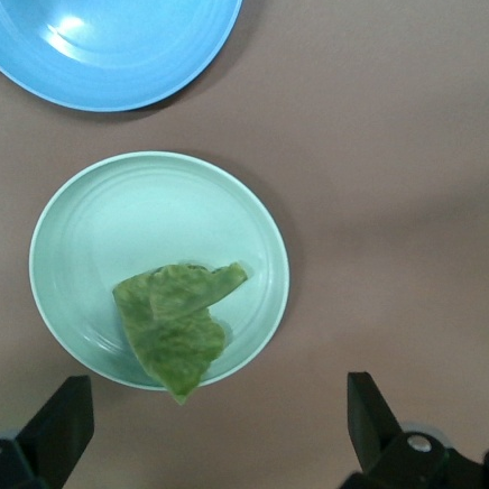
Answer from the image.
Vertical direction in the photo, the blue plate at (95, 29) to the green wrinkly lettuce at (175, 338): down.
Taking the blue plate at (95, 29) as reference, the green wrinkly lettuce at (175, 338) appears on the right side in the photo.
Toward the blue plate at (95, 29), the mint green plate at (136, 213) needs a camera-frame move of 1.9 centimeters left, 12.7 centimeters up and 3.8 centimeters back.
